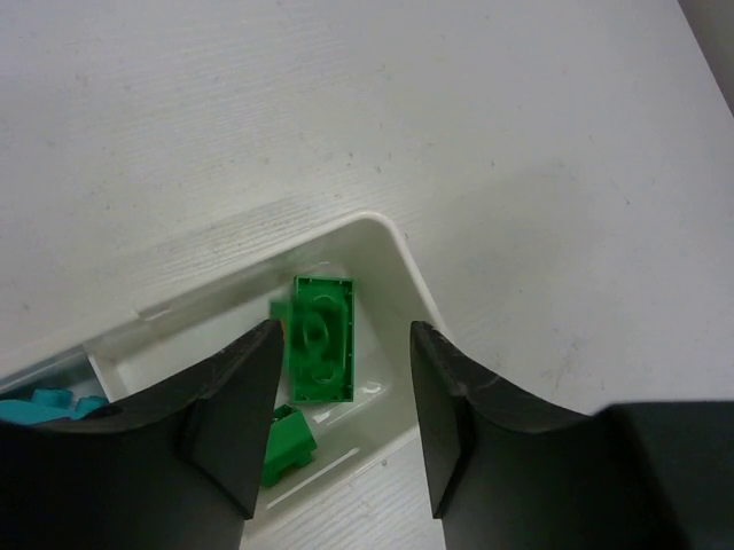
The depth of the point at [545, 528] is 5.3 centimetres.
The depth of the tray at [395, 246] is 20.3 centimetres.
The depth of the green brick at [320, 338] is 22.7 centimetres.
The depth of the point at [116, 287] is 21.3 centimetres.
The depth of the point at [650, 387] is 32.0 centimetres.
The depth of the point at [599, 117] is 35.2 centimetres.
